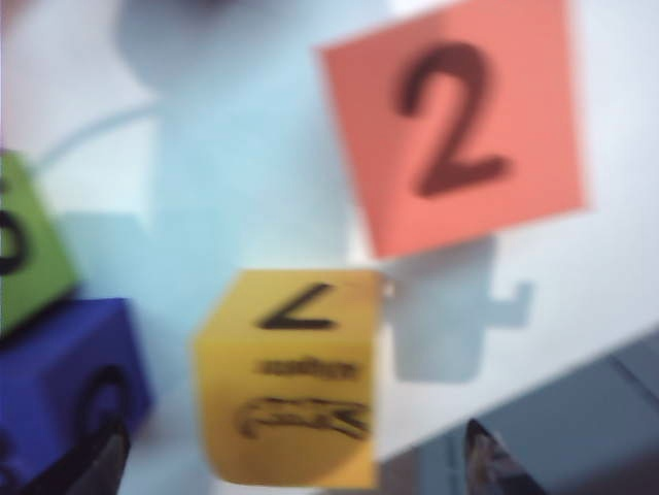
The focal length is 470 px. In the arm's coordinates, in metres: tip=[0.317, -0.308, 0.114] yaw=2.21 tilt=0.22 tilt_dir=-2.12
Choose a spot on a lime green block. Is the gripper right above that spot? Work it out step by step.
Lime green block: pixel (37, 273)
Spot straight below the gripper: (311, 364)
Offset right in the picture ≈ -0.101 m
Offset up in the picture ≈ 0.005 m
Picture right, in the arm's axes = (cos(yaw), sin(yaw)) = (cos(2.21), sin(2.21)) = (-0.597, 0.803)
Picture up, in the arm's axes = (-sin(yaw), cos(yaw)) = (-0.803, -0.597)
Move = offset right · picture right + offset up · picture up = -0.101 · (-0.597, 0.803) + 0.005 · (-0.803, -0.597) = (0.056, -0.084) m
New position = tip + move = (0.317, -0.308) + (0.056, -0.084) = (0.373, -0.392) m
Distance to move = √(0.056² + (-0.084)²) = 0.101 m
Lined up (within 0.02 m)? 0.101 ≥ 0.02, so no
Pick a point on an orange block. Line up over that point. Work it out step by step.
Orange block: pixel (454, 97)
Spot straight below the gripper: (311, 364)
Offset right in the picture ≈ 0.030 m
Offset up in the picture ≈ 0.065 m
Picture right, in the arm's axes = (cos(yaw), sin(yaw)) = (cos(2.21), sin(2.21)) = (-0.597, 0.803)
Picture up, in the arm's axes = (-sin(yaw), cos(yaw)) = (-0.803, -0.597)
Move = offset right · picture right + offset up · picture up = 0.030 · (-0.597, 0.803) + 0.065 · (-0.803, -0.597) = (-0.070, -0.015) m
New position = tip + move = (0.317, -0.308) + (-0.070, -0.015) = (0.247, -0.323) m
Distance to move = √((-0.070)² + (-0.015)²) = 0.072 m
Lined up already (within 0.02 m)? 0.072 ≥ 0.02, so no
